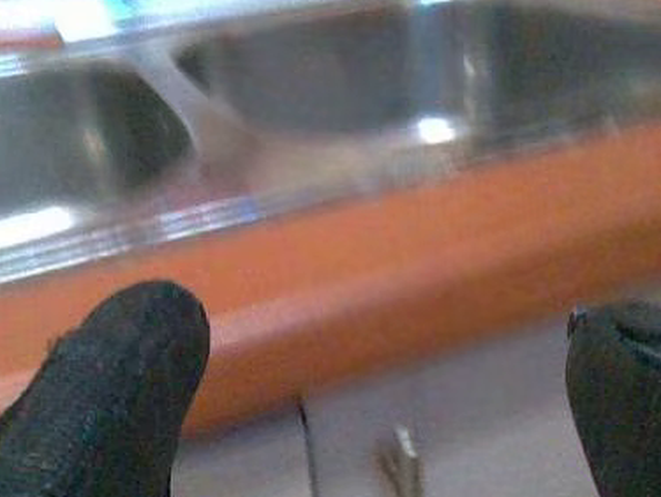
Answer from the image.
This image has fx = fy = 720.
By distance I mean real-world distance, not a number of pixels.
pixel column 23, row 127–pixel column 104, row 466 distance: 60.0 centimeters
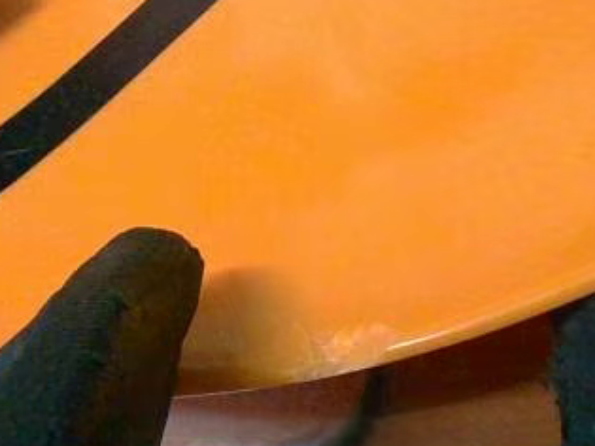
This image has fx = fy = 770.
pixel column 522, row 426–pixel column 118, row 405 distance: 6.5 centimeters
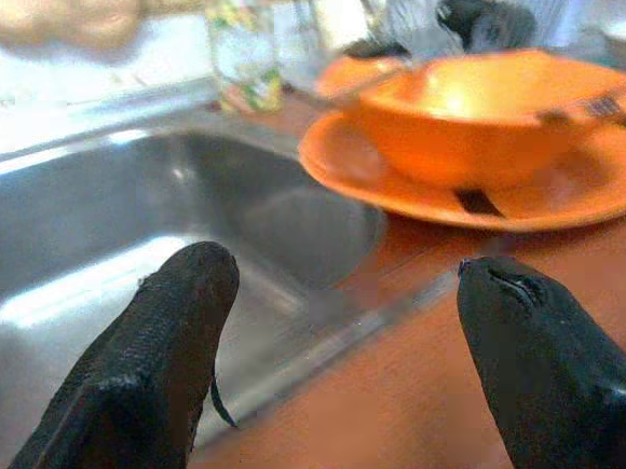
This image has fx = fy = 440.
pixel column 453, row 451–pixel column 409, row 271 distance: 9.2 centimeters
